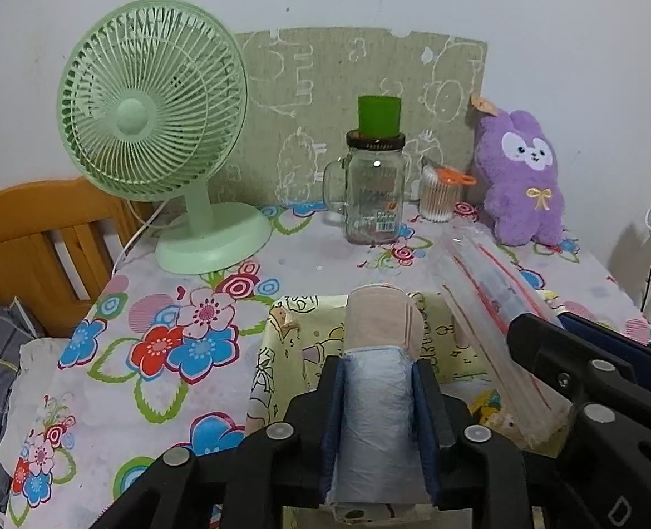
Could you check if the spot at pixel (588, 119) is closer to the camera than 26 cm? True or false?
False.

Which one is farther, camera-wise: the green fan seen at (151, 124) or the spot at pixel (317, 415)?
The green fan seen at (151, 124).

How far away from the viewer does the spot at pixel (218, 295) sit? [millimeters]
374 mm.

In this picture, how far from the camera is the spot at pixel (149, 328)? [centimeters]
33.5 cm.

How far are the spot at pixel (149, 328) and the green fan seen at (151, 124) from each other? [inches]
8.2 in.

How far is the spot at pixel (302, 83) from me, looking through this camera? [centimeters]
45.9 cm.

